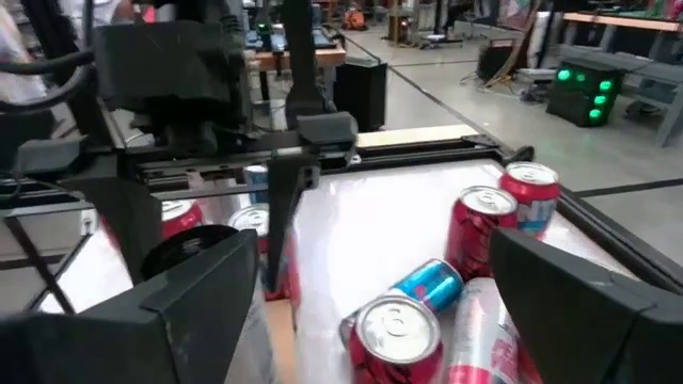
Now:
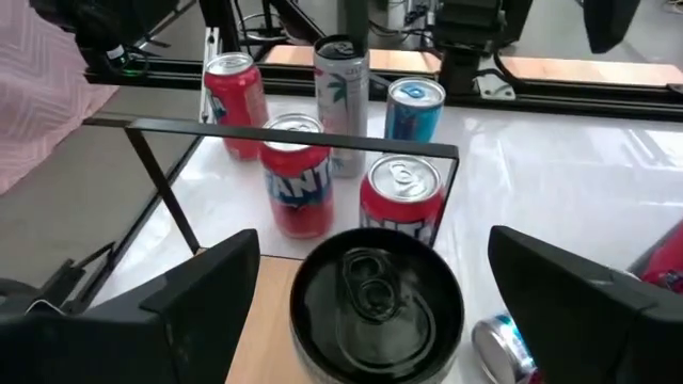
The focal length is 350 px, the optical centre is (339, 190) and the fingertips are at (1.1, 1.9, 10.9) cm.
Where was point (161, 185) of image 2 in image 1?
[49, 279]
